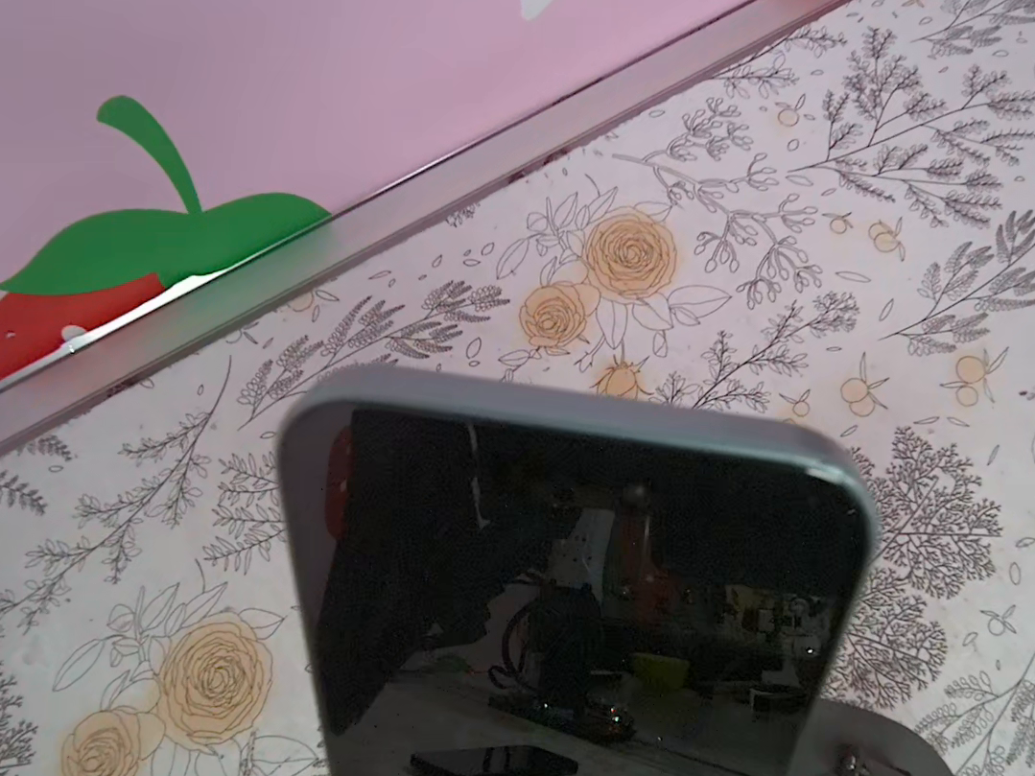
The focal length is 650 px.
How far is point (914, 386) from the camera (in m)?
0.254
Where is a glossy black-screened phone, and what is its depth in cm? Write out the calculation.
Pixel: (482, 767)
Endpoints: (417, 774), (574, 761)
Size in the image = √((574 − 417)² + (774 − 761)²) = 158 px
Real size ≈ 2.5 cm
Depth = focal length × real size / size in the image = 650 × 2.5 / 158 = 10.3 cm
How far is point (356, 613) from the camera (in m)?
0.085
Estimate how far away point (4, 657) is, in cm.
22.7
